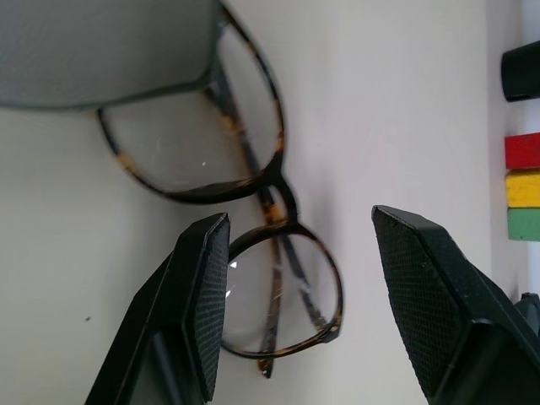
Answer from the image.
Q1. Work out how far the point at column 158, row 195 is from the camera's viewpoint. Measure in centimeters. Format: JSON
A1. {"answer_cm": 9.6}

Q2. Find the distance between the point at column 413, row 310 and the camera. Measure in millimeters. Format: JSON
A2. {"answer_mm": 75}

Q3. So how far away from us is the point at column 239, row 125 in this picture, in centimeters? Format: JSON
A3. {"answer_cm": 11.2}

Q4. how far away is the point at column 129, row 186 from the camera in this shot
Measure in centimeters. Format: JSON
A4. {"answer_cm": 9.0}

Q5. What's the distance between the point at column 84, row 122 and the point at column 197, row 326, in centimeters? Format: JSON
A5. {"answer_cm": 5.8}

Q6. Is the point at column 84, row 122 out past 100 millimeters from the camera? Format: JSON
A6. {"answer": false}

